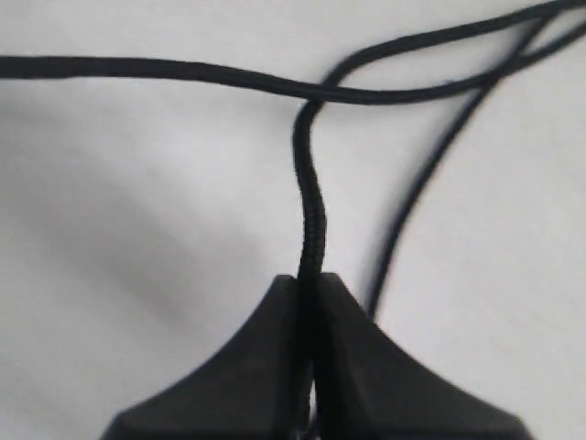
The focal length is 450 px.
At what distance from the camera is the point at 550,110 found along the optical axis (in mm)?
237

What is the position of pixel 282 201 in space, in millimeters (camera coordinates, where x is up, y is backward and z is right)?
(1, -198, -4)

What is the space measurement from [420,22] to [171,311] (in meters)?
0.171

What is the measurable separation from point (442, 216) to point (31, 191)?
0.180 metres

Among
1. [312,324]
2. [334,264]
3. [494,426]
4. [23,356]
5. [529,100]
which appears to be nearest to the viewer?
[494,426]

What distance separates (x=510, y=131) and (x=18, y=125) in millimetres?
220

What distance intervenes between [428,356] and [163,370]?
0.128m

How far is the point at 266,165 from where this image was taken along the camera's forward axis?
19.4cm

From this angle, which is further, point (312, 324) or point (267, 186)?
point (267, 186)

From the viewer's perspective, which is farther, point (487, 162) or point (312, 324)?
point (487, 162)

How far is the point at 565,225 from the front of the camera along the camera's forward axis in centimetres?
24.6

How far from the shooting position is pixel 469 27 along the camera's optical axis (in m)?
0.215

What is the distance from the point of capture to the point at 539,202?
240mm

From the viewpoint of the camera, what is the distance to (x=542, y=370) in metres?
0.249

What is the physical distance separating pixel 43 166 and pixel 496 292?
21.8 centimetres

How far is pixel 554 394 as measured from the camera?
0.253 m

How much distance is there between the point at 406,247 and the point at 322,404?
0.133 m

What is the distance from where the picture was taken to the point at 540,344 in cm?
24.7

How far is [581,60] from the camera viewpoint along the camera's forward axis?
0.240m

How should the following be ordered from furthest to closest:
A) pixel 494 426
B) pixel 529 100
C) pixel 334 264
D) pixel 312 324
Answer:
pixel 529 100 > pixel 334 264 > pixel 312 324 > pixel 494 426

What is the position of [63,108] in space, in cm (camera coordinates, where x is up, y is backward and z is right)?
(3.6, -17.0, -8.5)

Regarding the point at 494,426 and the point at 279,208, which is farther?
the point at 279,208

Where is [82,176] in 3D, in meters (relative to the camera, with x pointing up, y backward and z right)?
(0.010, -0.174, -0.080)
